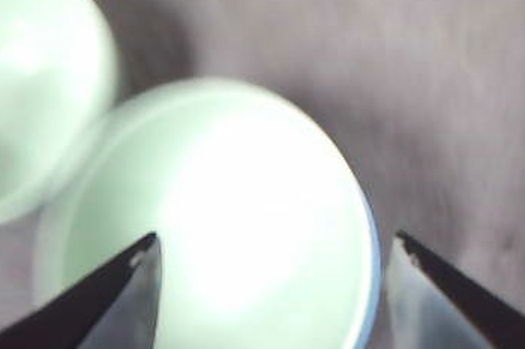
Work out how far the gripper fingertips are from the green bowl at (213, 165). In mm, please. Digits only.
182
